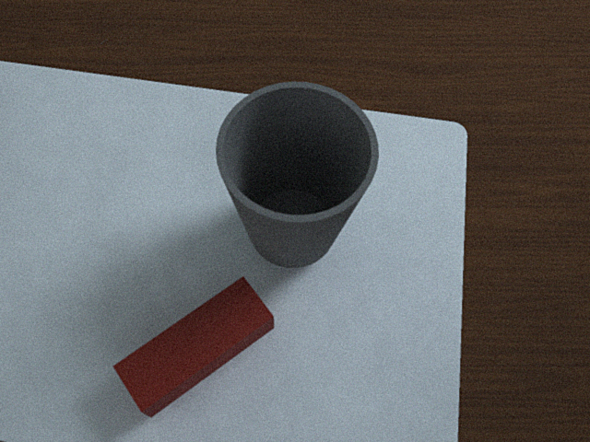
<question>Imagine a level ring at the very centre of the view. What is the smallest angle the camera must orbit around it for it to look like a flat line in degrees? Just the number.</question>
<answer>66</answer>
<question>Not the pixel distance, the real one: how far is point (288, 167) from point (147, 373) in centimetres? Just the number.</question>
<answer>12</answer>
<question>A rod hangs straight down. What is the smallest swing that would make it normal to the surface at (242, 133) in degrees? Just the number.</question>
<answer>83</answer>
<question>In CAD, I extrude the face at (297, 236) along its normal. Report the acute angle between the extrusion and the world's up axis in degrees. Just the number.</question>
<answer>83</answer>
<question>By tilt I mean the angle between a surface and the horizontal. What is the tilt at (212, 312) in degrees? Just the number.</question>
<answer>0</answer>
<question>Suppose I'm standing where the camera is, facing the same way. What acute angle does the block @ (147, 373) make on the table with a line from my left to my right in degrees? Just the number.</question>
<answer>37</answer>
